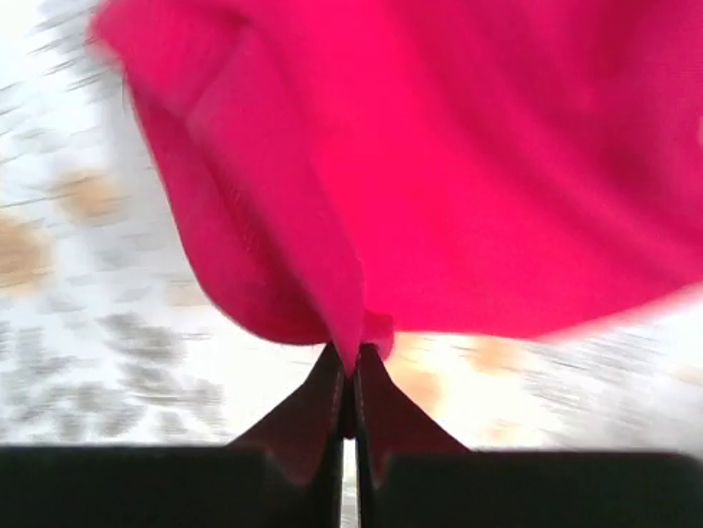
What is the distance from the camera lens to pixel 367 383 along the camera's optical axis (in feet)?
0.35

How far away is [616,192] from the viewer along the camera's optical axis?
0.21 meters

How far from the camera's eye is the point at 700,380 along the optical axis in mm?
274

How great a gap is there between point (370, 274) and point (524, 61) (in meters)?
0.09

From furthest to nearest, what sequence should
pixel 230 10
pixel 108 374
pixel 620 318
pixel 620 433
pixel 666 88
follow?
1. pixel 620 433
2. pixel 620 318
3. pixel 108 374
4. pixel 666 88
5. pixel 230 10

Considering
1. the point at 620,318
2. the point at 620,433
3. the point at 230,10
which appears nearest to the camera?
the point at 230,10

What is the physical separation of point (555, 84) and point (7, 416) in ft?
0.81

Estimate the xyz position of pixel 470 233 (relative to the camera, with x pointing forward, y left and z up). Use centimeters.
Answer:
(21.8, -4.6, 1.2)

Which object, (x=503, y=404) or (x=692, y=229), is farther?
(x=503, y=404)

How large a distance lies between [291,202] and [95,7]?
3.29 inches

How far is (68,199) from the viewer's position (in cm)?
19.6

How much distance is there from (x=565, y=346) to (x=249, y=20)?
0.19 m

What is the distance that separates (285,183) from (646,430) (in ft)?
0.74

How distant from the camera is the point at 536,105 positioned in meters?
0.20

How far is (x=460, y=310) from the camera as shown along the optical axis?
9.12 inches

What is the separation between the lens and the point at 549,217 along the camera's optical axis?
218 millimetres

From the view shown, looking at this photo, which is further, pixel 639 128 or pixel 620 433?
pixel 620 433

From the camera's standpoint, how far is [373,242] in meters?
0.21

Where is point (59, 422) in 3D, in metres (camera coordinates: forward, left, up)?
(0.231, 0.120, -0.065)

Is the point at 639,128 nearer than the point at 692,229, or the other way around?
the point at 639,128

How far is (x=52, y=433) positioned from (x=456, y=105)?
8.16 inches

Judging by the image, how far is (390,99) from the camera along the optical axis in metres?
0.20

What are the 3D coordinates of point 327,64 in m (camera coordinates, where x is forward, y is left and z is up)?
(0.188, 0.008, 0.066)
